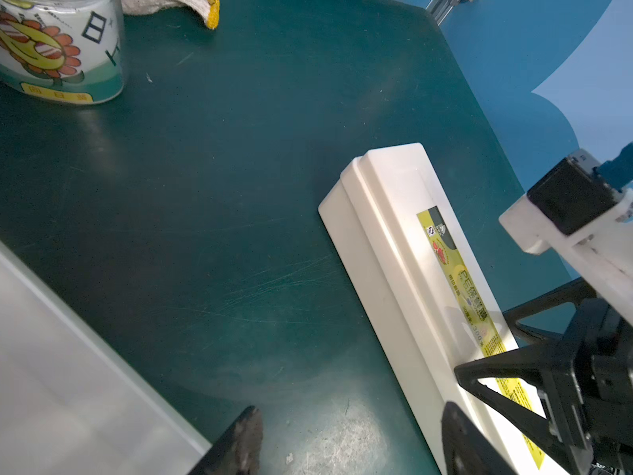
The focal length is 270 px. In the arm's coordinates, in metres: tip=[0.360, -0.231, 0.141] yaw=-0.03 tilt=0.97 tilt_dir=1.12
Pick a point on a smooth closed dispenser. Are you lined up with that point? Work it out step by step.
Smooth closed dispenser: pixel (387, 247)
Where the gripper would land if lowered vertically: (263, 387)
Error right in the picture ≈ 0.071 m
Error up in the picture ≈ 0.096 m
Picture right, in the arm's axes = (cos(yaw), sin(yaw)) = (cos(-0.03), sin(-0.03)) = (1.000, -0.030)
Picture up, in the arm's axes = (-sin(yaw), cos(yaw)) = (0.030, 1.000)
Move = error right × picture right + error up × picture up = 0.071 × (1.000, -0.030) + 0.096 × (0.030, 1.000) = (0.074, 0.094) m
Goal = tip + move = (0.360, -0.231) + (0.074, 0.094) = (0.434, -0.137) m
Length of the move = √(0.074² + 0.094²) = 0.120 m
Lined up (within 0.02 m)? 0.120 ≥ 0.02, so no
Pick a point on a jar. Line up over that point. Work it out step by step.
Jar: pixel (54, 49)
Where the gripper would land if lowered vertically: (263, 387)
Error right in the picture ≈ -0.146 m
Error up in the picture ≈ 0.165 m
Picture right, in the arm's axes = (cos(yaw), sin(yaw)) = (cos(-0.03), sin(-0.03)) = (1.000, -0.030)
Picture up, in the arm's axes = (-sin(yaw), cos(yaw)) = (0.030, 1.000)
Move = error right × picture right + error up × picture up = -0.146 × (1.000, -0.030) + 0.165 × (0.030, 1.000) = (-0.141, 0.169) m
Goal = tip + move = (0.360, -0.231) + (-0.141, 0.169) = (0.219, -0.062) m
Length of the move = √((-0.141)² + 0.169²) = 0.220 m
Already lined up (within 0.02 m)? 0.220 ≥ 0.02, so no
